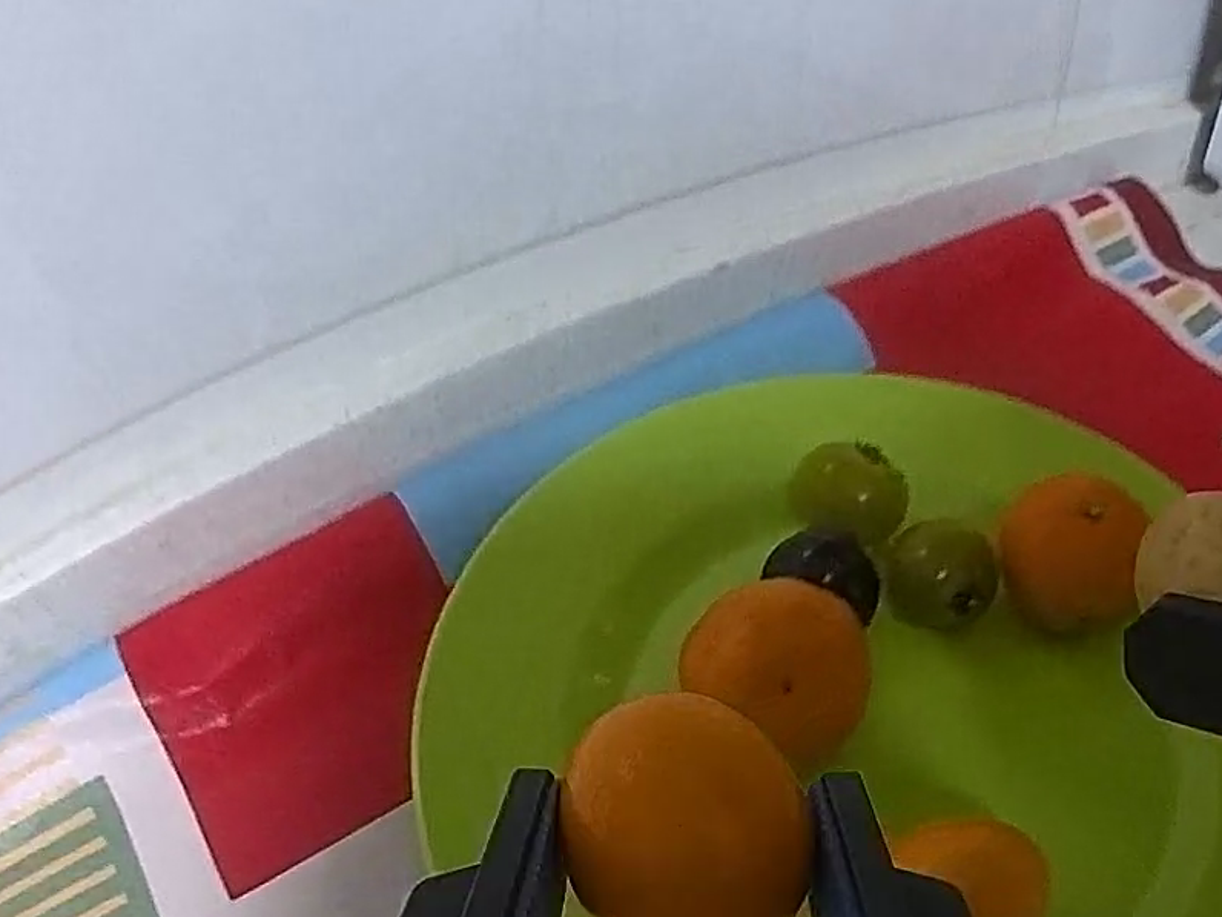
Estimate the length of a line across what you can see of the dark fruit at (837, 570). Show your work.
Real span ≈ 2.6 cm
Endpoints: (781, 544), (879, 590)
Apparent span = √((879 - 781)² + (590 - 544)²) = 108 px
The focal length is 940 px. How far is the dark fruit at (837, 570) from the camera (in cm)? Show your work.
Depth = focal length · real span / apparent span = 940 · 2.6 / 108 = 22.6 cm
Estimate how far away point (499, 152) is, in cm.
22.2
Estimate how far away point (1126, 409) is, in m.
0.295
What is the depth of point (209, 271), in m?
0.193
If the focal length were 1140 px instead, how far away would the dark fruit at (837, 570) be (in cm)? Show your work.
Depth = focal length · real span / apparent span = 1140 · 2.6 / 108 = 27.4 cm
